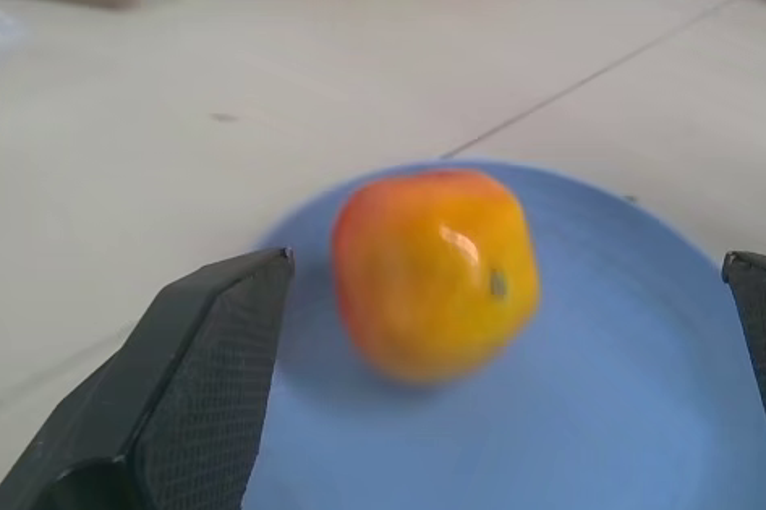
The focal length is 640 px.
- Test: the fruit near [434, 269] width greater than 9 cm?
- No.
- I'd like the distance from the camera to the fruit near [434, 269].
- The depth is 18.1 cm.
